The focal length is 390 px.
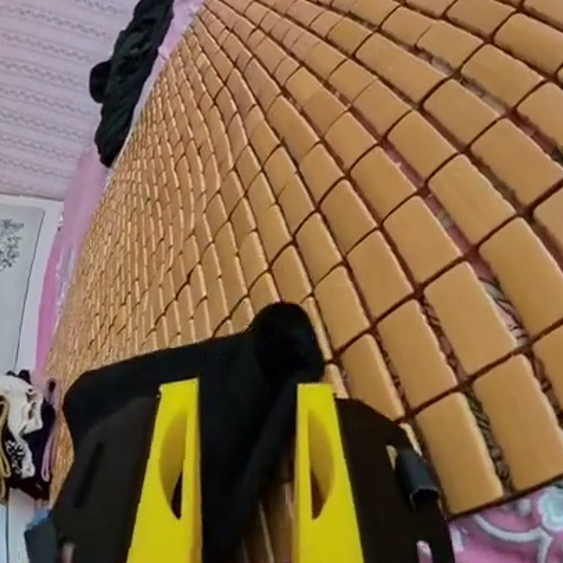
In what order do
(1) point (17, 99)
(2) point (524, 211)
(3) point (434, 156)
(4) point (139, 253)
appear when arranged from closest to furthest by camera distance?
(2) point (524, 211), (3) point (434, 156), (4) point (139, 253), (1) point (17, 99)

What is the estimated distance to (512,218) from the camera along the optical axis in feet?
0.43

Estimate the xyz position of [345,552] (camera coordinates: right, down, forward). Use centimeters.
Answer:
(1.3, 4.8, 5.9)

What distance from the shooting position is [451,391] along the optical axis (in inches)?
5.07

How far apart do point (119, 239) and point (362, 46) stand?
1.689 feet

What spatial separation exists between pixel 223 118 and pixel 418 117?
266 mm

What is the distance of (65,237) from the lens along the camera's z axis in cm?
150.0

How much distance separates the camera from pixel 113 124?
34.12 inches

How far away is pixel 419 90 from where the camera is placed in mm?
185

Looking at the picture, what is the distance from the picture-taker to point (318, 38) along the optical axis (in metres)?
0.27

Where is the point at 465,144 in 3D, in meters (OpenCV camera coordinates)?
(0.078, -0.061, 0.156)

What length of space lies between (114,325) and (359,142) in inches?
17.67

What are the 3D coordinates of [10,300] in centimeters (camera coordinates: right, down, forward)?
(-117.4, 2.3, 144.4)

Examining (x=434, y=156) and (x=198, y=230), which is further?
(x=198, y=230)

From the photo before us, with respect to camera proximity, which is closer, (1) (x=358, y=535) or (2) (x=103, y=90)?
(1) (x=358, y=535)

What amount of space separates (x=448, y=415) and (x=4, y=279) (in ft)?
6.22

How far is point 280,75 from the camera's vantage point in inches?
11.88

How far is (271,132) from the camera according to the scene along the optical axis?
29.0 centimetres

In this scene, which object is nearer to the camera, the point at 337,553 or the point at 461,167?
the point at 337,553

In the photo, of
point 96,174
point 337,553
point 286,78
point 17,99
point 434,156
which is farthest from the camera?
point 17,99

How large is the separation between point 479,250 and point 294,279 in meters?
0.11

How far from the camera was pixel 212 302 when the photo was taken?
0.963 feet

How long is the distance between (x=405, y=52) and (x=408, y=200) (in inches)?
3.88
